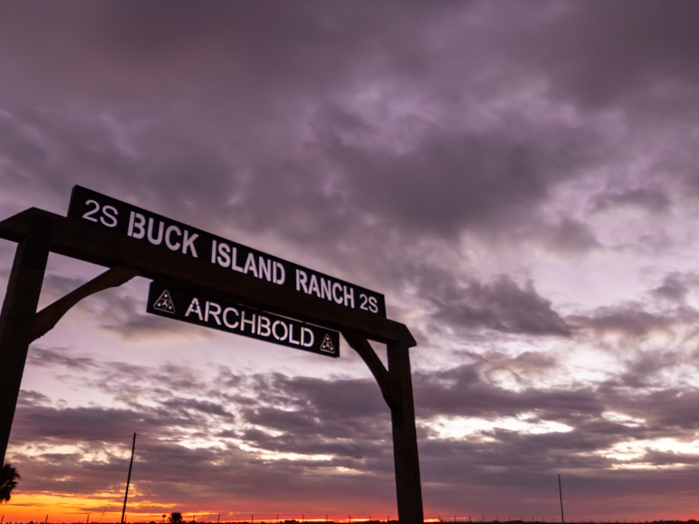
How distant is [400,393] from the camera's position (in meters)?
14.7

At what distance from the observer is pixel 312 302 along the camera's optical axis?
13148mm

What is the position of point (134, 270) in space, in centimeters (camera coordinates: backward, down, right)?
(-1001, 15, -355)

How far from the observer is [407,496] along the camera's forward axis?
14.1 meters

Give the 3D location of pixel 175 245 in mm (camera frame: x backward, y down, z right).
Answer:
(-10853, -274, -3104)

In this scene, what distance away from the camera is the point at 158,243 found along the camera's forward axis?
10592 millimetres

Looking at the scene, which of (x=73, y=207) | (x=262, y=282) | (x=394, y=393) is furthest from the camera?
(x=394, y=393)

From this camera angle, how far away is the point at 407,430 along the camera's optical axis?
14485mm

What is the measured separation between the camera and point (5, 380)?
7.96 meters

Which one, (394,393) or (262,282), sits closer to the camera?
(262,282)

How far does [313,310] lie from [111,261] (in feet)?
15.2

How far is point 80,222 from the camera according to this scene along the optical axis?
947 centimetres

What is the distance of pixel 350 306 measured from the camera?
14257 millimetres

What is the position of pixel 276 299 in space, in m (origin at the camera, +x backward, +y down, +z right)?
(-12.35, 0.76, -1.49)

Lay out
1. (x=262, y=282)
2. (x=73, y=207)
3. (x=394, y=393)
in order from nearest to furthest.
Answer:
(x=73, y=207) → (x=262, y=282) → (x=394, y=393)

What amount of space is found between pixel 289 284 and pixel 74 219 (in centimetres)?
469

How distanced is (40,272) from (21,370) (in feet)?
4.59

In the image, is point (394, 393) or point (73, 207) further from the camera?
point (394, 393)

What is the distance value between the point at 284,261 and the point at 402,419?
4.67 metres

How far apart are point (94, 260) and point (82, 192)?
45.1 inches

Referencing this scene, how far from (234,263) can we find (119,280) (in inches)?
102

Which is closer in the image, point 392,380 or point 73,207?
point 73,207

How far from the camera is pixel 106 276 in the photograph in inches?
378
